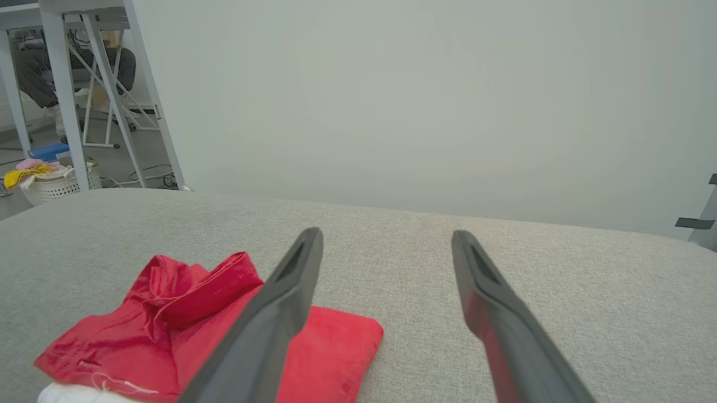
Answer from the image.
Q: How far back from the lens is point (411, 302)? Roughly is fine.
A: roughly 12 in
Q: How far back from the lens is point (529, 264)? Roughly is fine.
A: roughly 14 in
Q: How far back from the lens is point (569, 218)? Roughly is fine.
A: roughly 25 in
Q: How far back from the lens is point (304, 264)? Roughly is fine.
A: roughly 4 in
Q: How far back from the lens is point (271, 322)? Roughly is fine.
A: roughly 3 in
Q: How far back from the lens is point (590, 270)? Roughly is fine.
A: roughly 13 in
